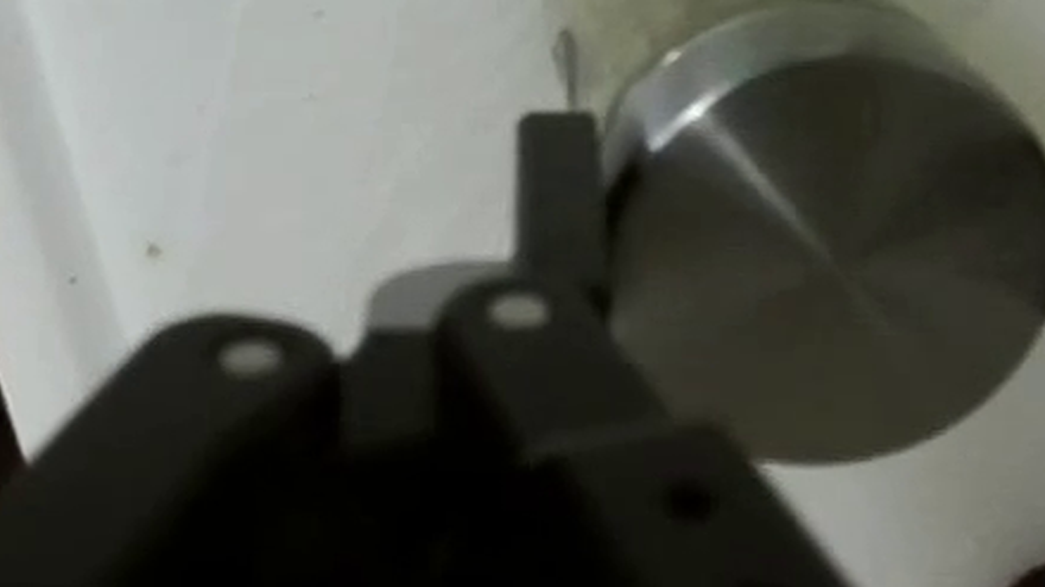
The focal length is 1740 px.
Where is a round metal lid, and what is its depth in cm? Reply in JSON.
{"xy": [834, 210], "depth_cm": 16.1}
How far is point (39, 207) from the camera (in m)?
0.259
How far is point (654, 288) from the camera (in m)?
0.162
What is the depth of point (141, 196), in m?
0.259
